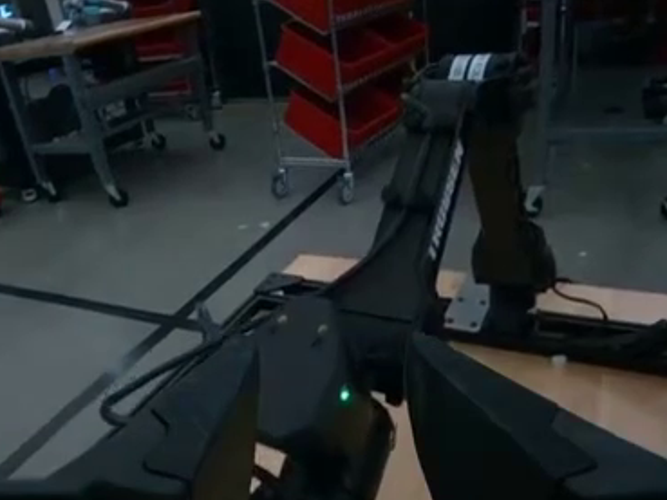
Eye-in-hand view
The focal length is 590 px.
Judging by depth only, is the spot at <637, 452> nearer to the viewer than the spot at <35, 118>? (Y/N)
Y

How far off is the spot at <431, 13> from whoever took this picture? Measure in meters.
approx. 3.94 metres

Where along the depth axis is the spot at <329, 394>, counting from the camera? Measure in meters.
approx. 0.26 metres

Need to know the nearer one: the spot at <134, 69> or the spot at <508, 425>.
the spot at <508, 425>

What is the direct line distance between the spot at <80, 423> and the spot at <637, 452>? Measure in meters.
approx. 2.01 metres

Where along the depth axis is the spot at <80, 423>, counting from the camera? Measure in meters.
approx. 1.81 metres

